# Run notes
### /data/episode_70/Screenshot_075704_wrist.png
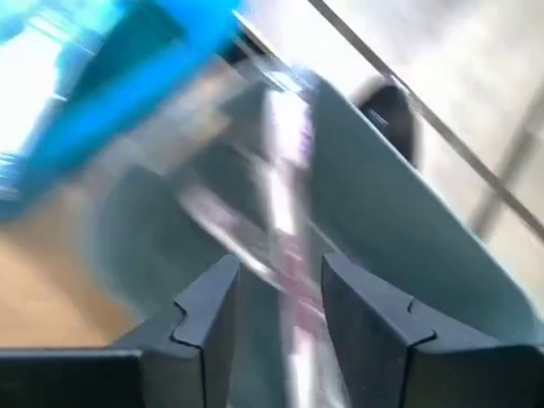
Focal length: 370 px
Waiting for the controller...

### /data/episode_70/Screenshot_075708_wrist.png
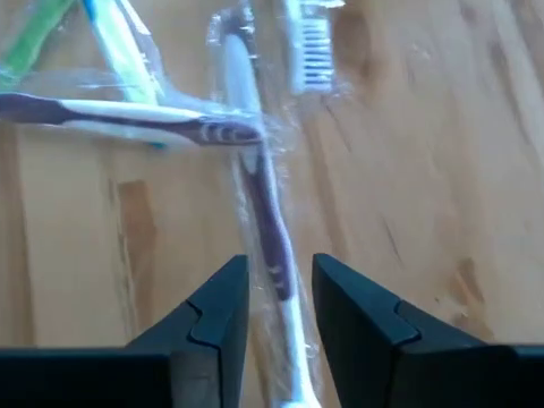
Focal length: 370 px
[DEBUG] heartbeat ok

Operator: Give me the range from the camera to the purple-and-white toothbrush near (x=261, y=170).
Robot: 14.4 cm.
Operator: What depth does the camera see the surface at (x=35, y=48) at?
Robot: 16.1 cm.
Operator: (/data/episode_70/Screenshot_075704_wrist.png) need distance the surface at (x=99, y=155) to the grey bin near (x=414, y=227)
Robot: 18.0 cm.
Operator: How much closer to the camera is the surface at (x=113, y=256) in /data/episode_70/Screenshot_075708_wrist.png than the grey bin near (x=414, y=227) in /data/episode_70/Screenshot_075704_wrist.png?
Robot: 6.1 cm.
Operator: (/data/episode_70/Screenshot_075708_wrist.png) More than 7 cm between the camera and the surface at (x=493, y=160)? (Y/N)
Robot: Y.
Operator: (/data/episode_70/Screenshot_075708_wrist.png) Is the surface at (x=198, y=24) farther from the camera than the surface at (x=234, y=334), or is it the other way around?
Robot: The surface at (x=198, y=24).
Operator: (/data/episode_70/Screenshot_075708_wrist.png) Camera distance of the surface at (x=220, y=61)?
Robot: 15.4 cm.
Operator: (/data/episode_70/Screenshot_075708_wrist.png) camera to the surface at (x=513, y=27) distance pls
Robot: 15.2 cm.
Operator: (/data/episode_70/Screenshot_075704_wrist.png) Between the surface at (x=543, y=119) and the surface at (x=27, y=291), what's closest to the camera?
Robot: The surface at (x=27, y=291).
